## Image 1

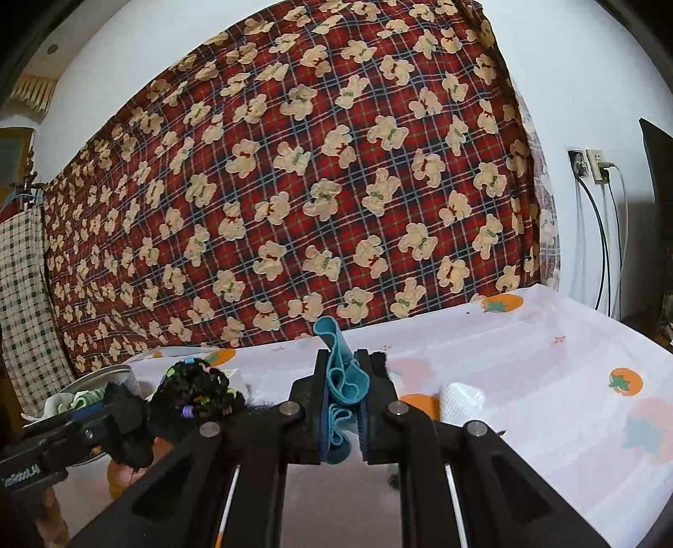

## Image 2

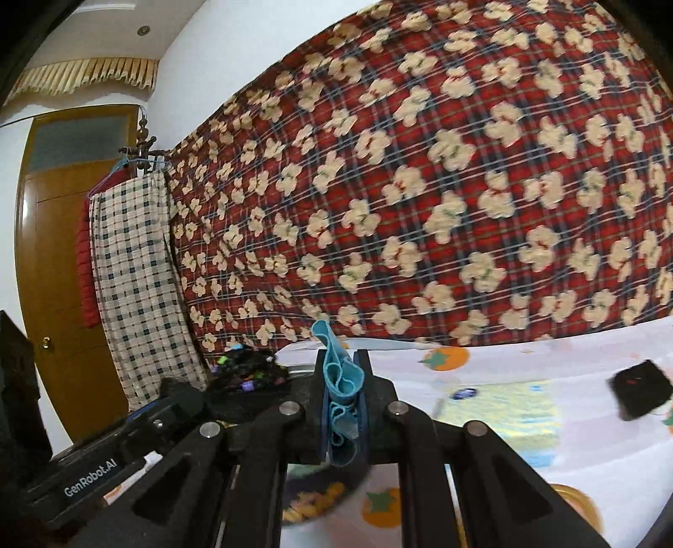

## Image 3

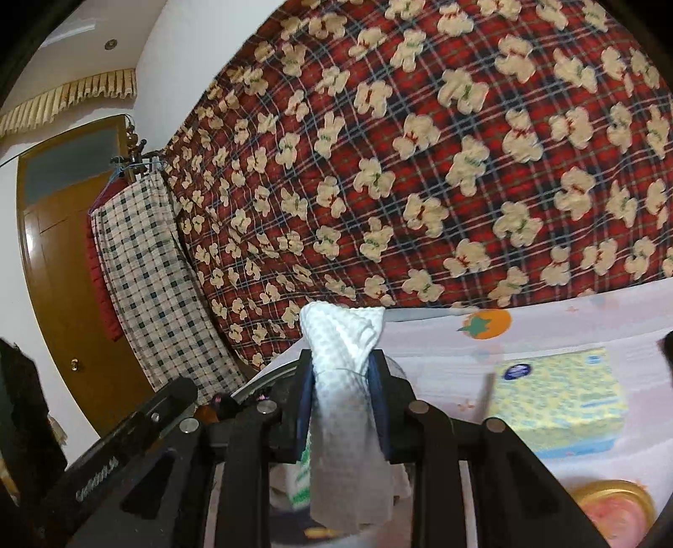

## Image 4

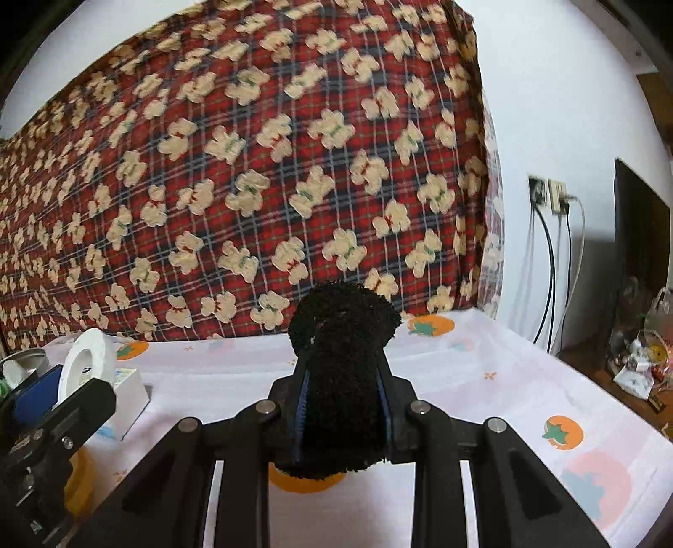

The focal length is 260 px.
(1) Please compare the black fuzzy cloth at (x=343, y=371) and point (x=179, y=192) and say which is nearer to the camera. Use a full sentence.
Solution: Weighing the black fuzzy cloth at (x=343, y=371) against point (x=179, y=192) for camera distance, the nearer is the black fuzzy cloth at (x=343, y=371).
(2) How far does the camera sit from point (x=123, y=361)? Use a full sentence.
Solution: Looking through the camera, point (x=123, y=361) is about 35.0cm away.
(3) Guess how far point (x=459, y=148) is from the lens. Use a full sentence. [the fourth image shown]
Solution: The estimated depth of point (x=459, y=148) from the camera is 40.7cm.
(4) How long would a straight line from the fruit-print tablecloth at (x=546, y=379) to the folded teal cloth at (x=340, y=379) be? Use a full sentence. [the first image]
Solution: From the fruit-print tablecloth at (x=546, y=379) to the folded teal cloth at (x=340, y=379) it is 26.3cm.
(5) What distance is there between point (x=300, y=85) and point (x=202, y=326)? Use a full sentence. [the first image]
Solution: The segment joining point (x=300, y=85) and point (x=202, y=326) has a length of 55.4cm.
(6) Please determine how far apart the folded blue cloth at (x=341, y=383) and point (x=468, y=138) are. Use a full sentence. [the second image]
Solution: A straight line from the folded blue cloth at (x=341, y=383) to point (x=468, y=138) would be 42.0cm long.
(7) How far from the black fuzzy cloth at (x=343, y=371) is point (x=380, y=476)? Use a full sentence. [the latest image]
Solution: A straight line from point (x=380, y=476) to the black fuzzy cloth at (x=343, y=371) would be 14.3cm long.
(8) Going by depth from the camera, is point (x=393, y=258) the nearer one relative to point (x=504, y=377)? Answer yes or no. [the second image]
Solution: No.
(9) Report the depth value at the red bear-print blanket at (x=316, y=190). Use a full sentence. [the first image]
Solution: The distance from the camera to the red bear-print blanket at (x=316, y=190) comes out to 42.5cm.
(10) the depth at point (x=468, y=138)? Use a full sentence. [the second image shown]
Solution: The estimated depth of point (x=468, y=138) from the camera is 32.4cm.
